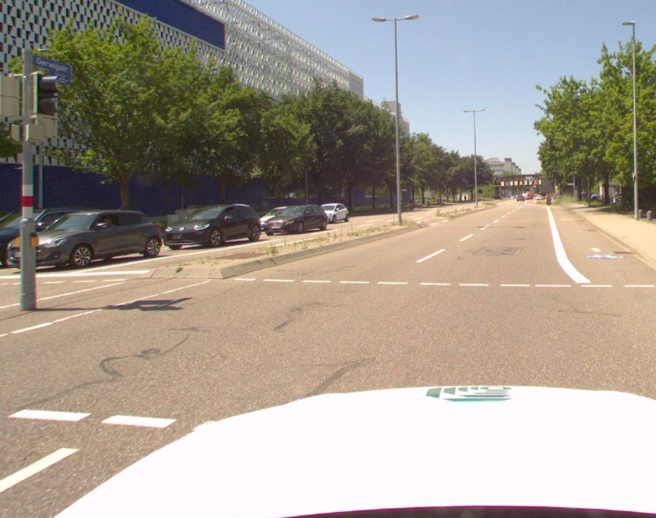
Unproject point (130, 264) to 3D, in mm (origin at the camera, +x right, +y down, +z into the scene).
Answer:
(-4896, 29, 15667)

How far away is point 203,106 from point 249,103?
872 centimetres

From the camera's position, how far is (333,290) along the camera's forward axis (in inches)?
354

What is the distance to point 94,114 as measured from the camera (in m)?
33.8

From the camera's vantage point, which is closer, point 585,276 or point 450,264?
point 585,276

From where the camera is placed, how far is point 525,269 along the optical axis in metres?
10.4

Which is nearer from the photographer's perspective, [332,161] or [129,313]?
[129,313]

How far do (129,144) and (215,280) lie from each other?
2824cm

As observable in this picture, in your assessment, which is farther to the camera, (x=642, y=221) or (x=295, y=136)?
(x=295, y=136)

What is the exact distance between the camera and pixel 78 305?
8.76 metres

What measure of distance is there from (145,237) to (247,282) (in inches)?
319

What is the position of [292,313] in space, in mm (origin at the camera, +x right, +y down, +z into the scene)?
(-374, 679, 7322)

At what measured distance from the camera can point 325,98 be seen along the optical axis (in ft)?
201

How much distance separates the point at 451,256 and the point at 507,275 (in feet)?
11.2

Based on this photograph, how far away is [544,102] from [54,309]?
3530 cm

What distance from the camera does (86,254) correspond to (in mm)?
15452

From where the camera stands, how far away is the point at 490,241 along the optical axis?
17307mm

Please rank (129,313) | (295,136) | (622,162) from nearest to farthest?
(129,313) → (622,162) → (295,136)

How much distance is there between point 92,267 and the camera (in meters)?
15.9

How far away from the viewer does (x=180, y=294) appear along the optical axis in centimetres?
923

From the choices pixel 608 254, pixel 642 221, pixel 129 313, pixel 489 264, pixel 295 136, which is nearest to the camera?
pixel 129 313

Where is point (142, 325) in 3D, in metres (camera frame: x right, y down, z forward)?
(-2.09, 0.74, 7.25)

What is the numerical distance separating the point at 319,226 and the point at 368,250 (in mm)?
14015
